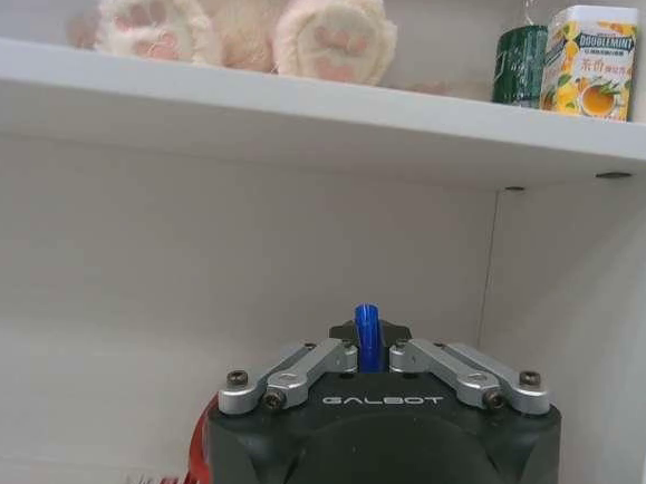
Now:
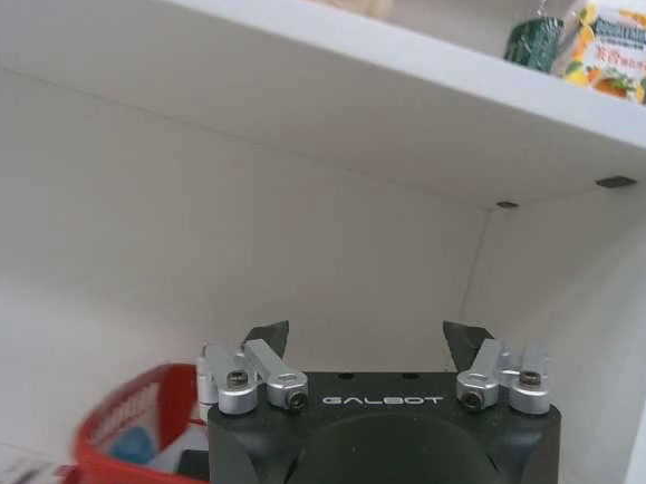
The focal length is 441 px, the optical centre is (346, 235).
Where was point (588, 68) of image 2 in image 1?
[577, 79]
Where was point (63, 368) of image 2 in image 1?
[141, 395]
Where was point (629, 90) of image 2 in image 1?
[616, 94]
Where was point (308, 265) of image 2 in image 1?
[341, 269]
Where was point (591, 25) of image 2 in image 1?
[575, 39]
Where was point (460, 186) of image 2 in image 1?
[470, 181]
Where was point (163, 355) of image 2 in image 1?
[227, 369]
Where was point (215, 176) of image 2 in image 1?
[244, 202]
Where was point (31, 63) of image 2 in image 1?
[65, 133]
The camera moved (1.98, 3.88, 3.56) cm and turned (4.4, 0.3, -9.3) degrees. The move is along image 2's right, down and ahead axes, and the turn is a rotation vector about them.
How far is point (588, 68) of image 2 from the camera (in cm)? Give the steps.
Match in image 1: (577, 79)
Lens distortion: small
Without the rotation = (577, 79) rotated by (-4.4, -0.3, 9.3) degrees = (588, 154)
Parallax in y = 154 − 68 = 86 px
Pixels from centre = 154 − 235 = -81 px
Depth = (focal length × move down − pixels from centre × move ahead) ÷ parallax = (441 × 3.88 − (-81) × 3.56) ÷ 86 = (1711.08 − (-288.36)) ÷ 86 = 1999.44 ÷ 86 = 23.2 cm
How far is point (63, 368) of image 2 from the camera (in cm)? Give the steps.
Match in image 1: (141, 395)
Lens distortion: small
Without the rotation = (141, 395) rotated by (-4.4, -0.3, 9.3) degrees = (106, 398)
Parallax in x = 106 − 63 = 43 px
Pixels from centre = 106 − 346 = -240 px
Depth = (focal length × move right − pixels from centre × move ahead) ÷ parallax = (441 × 1.98 − (-240) × 3.56) ÷ 43 = (873.18 − (-854.4)) ÷ 43 = 1727.58 ÷ 43 = 40.2 cm
